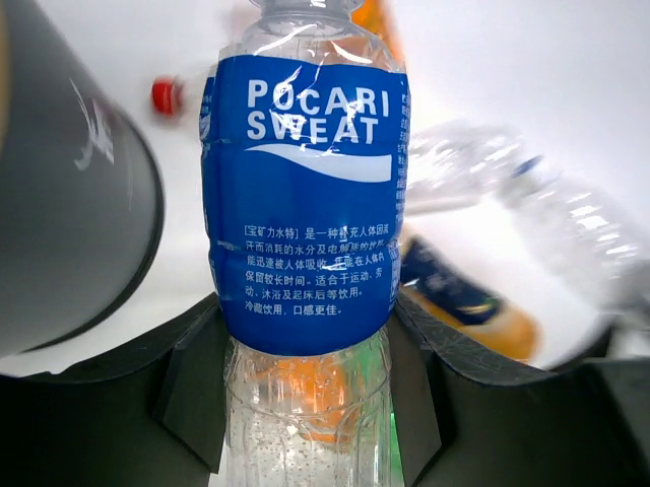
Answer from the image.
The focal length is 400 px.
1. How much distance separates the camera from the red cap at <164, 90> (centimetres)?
Along the camera's viewing axis, the red cap at <164, 90> is 32.5 cm out.
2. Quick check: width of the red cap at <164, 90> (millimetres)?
The real-world width of the red cap at <164, 90> is close to 20 mm.
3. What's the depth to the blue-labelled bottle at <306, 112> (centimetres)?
From where the picture was taken, the blue-labelled bottle at <306, 112> is about 8.7 cm away.
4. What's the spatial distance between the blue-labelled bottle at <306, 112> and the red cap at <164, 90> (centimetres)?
From the blue-labelled bottle at <306, 112> to the red cap at <164, 90> it is 28.9 cm.
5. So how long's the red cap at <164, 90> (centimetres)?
The longest measurement of the red cap at <164, 90> is around 3.1 cm.
